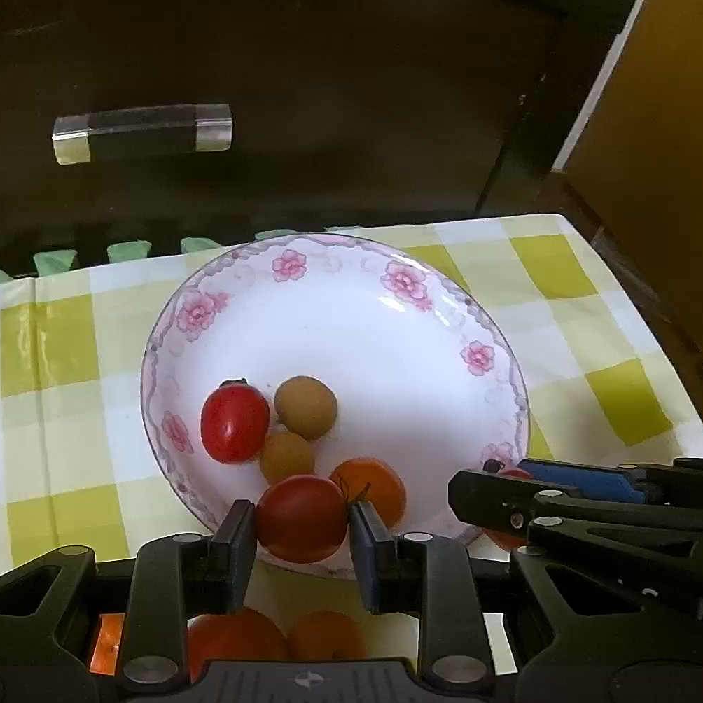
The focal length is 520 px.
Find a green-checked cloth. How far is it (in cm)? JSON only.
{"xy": [0, 396], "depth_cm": 23.4}
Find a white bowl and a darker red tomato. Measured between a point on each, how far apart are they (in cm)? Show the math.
White bowl: pixel (423, 377), depth ~ 27.2 cm
Darker red tomato: pixel (237, 412), depth ~ 21.8 cm
Offset in the image plane ~ 9.2 cm
Depth offset = 27.2 - 21.8 = 5.4 cm
Total distance = sqrt(offset in the image plane**2 + depth offset**2) = sqrt(9.2**2 + 5.4**2) = 10.7 cm
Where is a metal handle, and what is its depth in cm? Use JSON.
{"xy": [167, 127], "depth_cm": 22.4}
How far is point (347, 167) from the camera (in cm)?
29.2
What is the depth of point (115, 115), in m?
0.220
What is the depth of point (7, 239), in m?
0.265
